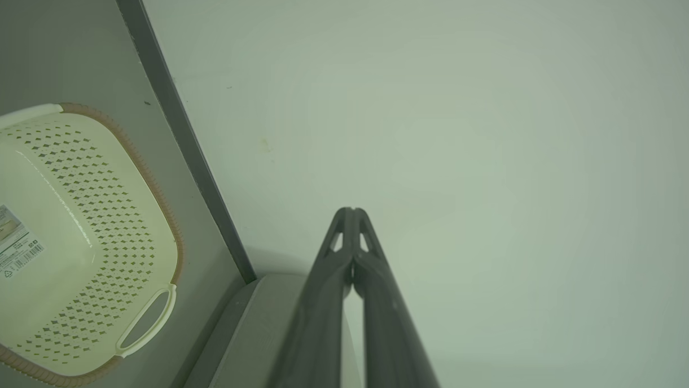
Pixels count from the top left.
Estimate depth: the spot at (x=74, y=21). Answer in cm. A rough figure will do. 44 cm.
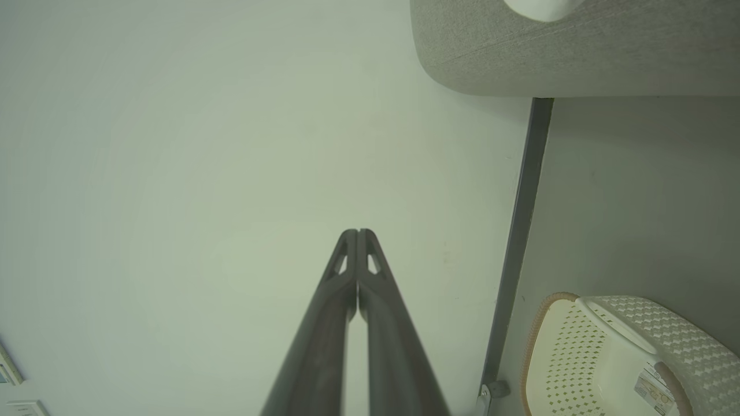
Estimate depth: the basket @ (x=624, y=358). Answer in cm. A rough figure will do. 49 cm.
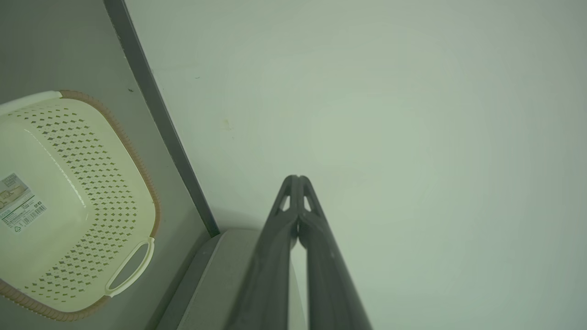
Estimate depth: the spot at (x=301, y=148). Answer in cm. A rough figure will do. 63 cm.
